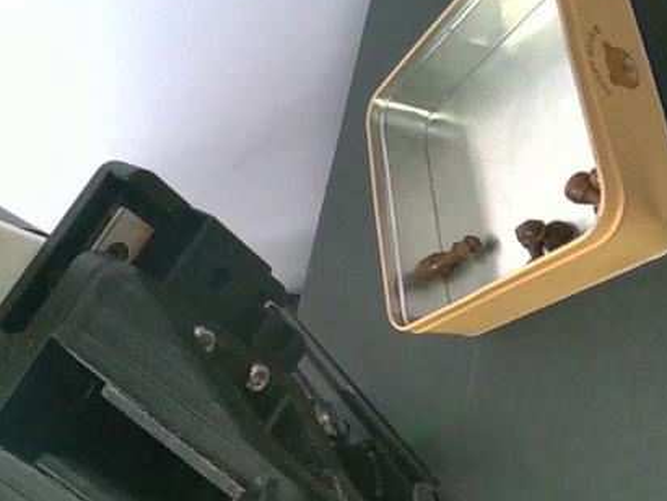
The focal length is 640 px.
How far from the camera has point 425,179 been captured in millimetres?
484

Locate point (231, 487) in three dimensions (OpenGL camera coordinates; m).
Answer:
(-0.017, -0.039, -0.103)

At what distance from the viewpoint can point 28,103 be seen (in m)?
0.607

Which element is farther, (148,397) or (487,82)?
(487,82)

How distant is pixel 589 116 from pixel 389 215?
18.5cm

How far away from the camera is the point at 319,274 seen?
2.168 ft

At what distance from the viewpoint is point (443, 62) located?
0.446 meters

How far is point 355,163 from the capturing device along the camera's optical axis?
0.615 m

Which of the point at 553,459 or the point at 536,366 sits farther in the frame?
the point at 536,366

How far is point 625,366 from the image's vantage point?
12.55 inches

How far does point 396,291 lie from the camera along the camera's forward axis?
42.8 centimetres

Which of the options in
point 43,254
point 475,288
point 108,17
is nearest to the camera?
point 43,254

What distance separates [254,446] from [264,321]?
65mm

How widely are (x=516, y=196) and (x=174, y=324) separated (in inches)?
12.77

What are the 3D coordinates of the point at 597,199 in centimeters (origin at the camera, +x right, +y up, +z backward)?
(13.6, 2.6, -32.9)

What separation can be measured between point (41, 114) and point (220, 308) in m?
0.531

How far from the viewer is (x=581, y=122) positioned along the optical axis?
36.5 cm

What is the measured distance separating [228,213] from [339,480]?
61.2 cm

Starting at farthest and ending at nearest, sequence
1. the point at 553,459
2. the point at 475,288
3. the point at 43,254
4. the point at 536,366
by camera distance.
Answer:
1. the point at 475,288
2. the point at 536,366
3. the point at 553,459
4. the point at 43,254

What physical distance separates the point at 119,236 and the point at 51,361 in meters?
0.036

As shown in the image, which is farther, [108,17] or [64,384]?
[108,17]

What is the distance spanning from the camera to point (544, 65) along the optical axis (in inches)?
15.60

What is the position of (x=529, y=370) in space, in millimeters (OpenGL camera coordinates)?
(117, -72, -378)
